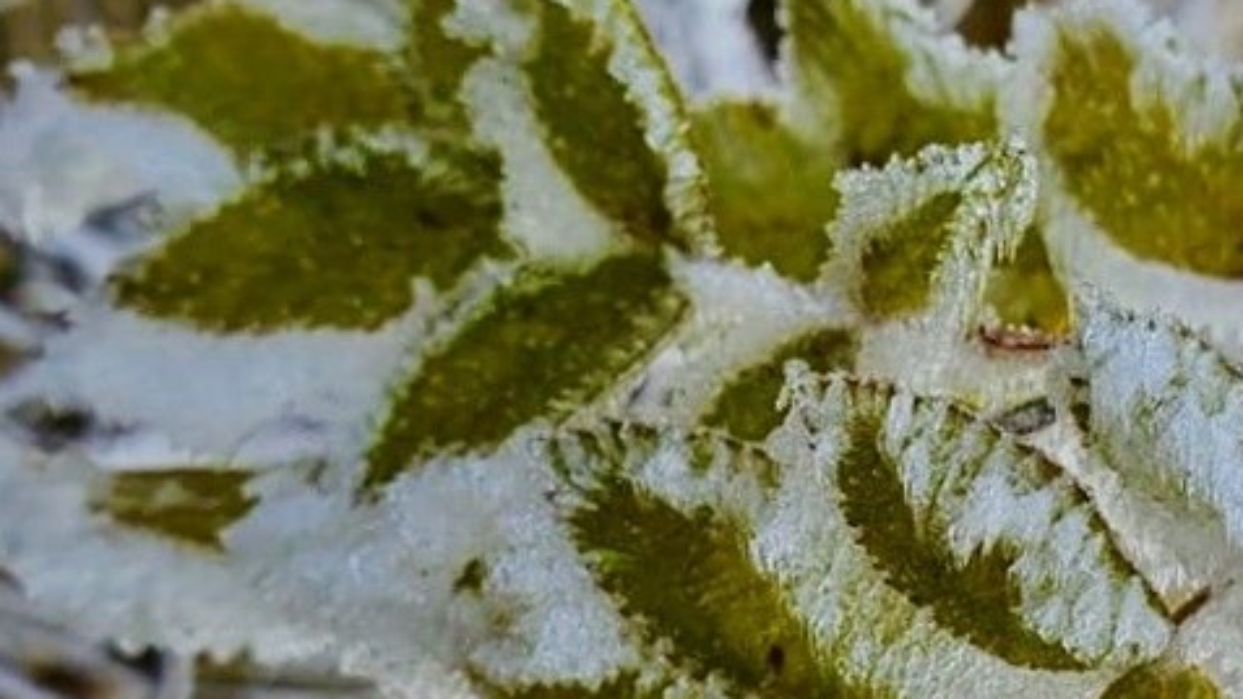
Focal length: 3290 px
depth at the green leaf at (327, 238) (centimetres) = 21
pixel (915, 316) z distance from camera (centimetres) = 19
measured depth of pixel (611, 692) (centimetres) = 18
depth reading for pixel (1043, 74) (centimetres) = 22
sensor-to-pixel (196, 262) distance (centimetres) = 21
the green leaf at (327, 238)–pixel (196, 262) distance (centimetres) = 1
